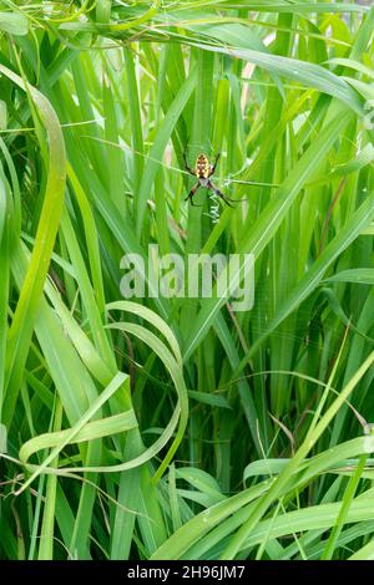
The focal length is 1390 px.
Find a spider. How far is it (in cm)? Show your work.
Pixel: (203, 177)
Opposite edges: (185, 151), (230, 205)
Apparent span = sqrt((230 - 185)^2 + (205 - 151)^2) = 70 px
Physical span: about 6.0 cm
Depth = focal length * physical span / apparent span = 1390 * 6.0 / 70 = 119.1 cm
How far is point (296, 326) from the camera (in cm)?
121.2
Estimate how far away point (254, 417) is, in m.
1.20
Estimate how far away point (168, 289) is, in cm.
119.4
